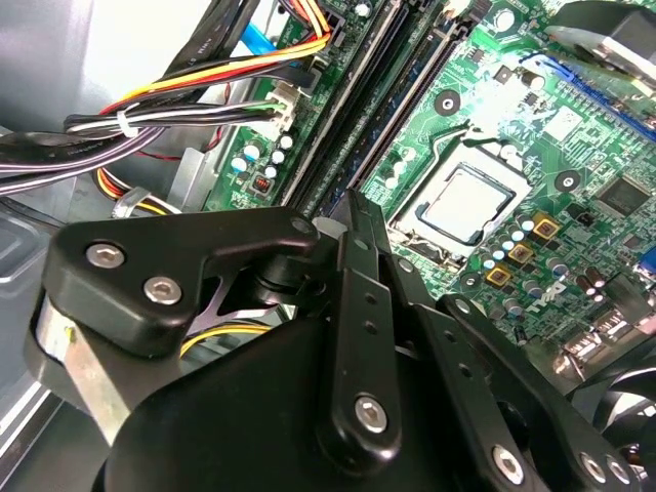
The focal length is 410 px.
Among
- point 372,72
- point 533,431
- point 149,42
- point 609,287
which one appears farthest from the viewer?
point 609,287

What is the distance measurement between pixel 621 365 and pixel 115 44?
29.9 cm

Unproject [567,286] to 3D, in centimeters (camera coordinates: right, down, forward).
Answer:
(14.2, 2.6, 23.8)

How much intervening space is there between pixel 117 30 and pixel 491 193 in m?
0.204

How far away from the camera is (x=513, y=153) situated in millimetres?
194

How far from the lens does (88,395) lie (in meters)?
0.071

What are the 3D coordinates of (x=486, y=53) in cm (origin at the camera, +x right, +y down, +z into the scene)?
(6.9, -8.2, 17.5)

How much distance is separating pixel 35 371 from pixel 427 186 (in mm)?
176

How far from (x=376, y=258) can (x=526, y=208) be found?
13.1 centimetres

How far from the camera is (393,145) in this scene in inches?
7.83

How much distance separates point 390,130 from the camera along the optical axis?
0.630ft

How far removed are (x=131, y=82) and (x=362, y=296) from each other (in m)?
0.187

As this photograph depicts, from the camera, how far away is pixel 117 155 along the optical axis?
16.0 cm

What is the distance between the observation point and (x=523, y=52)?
0.570 feet

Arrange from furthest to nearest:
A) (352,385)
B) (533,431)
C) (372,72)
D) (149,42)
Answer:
(149,42)
(372,72)
(533,431)
(352,385)

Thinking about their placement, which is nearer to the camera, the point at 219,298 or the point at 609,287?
the point at 219,298

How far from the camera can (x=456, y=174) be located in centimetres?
20.1

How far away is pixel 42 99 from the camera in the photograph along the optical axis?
8.69 inches

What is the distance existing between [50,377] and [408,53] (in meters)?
0.169

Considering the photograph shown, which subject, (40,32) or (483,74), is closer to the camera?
(483,74)

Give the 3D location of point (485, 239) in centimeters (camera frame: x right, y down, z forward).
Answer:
(8.6, -0.2, 21.9)

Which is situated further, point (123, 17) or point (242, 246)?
point (123, 17)

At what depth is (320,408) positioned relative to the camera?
66mm
